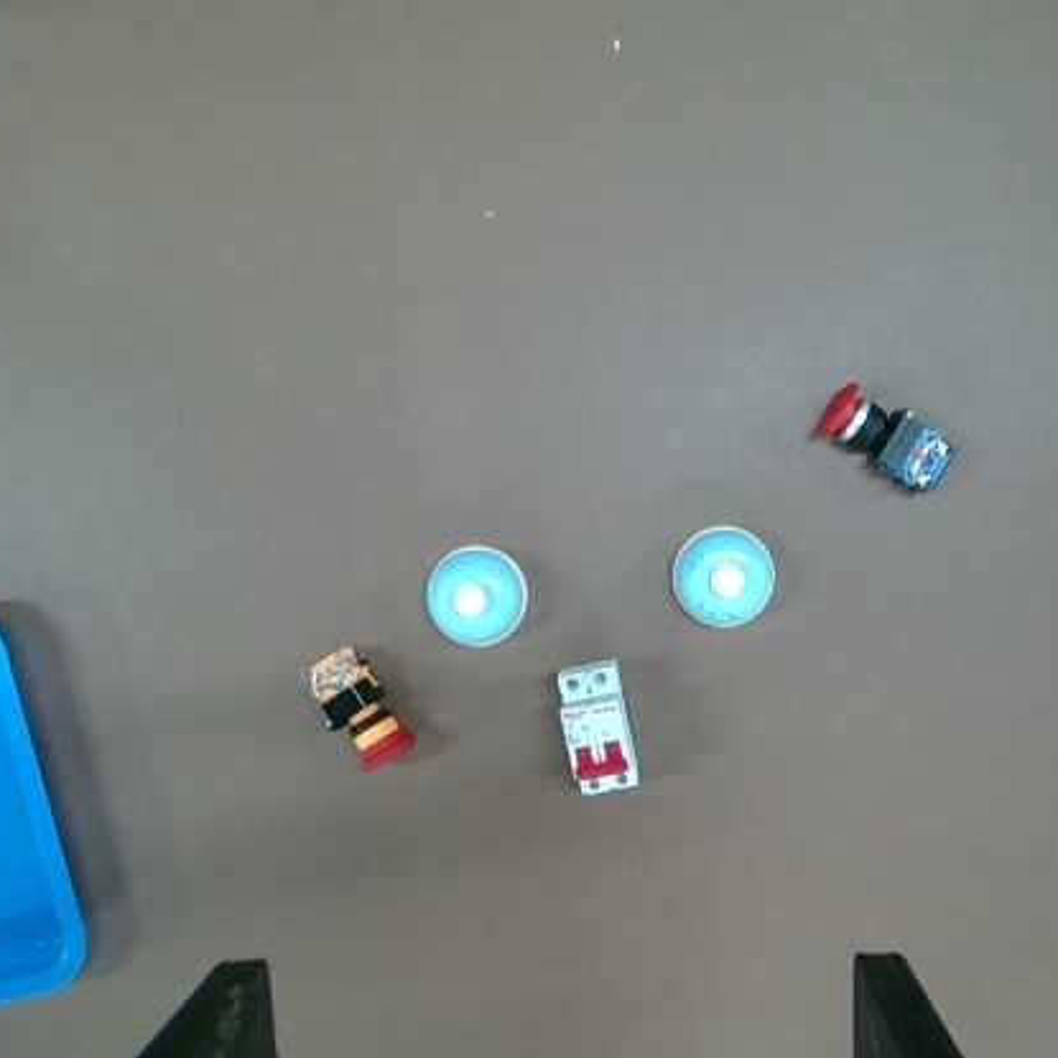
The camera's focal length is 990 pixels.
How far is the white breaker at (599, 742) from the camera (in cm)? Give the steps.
Physical span ≈ 7.7 cm
Endpoints: (584, 666), (609, 791)
Span in the image = √((609 − 584)² + (791 − 666)²) = 127 px
Depth = focal length × physical span ÷ span in the image = 990 × 7.7 ÷ 127 = 60.0 cm
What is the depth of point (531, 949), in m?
0.67
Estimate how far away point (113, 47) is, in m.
0.60
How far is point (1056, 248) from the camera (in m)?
0.61
